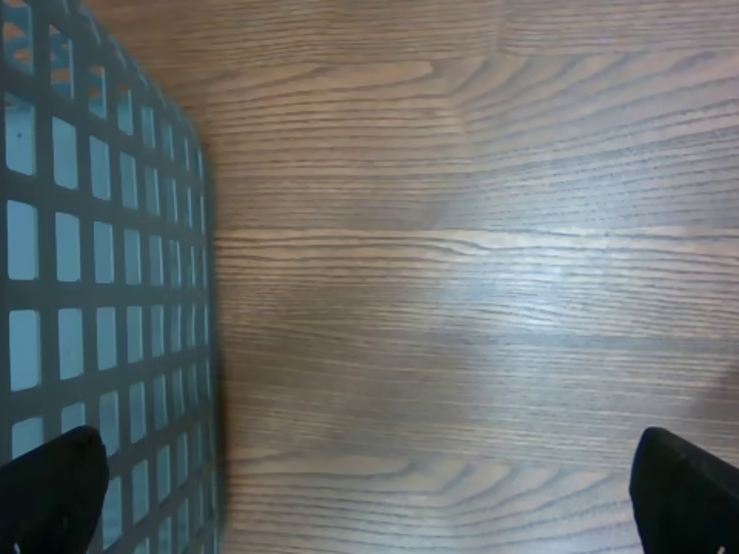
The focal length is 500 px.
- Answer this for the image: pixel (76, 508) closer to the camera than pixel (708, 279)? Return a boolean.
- True
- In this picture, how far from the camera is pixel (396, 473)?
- Approx. 13.9 in.
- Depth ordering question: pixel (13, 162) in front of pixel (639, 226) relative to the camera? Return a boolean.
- True
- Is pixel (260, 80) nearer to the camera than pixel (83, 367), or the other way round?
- Pixel (83, 367).
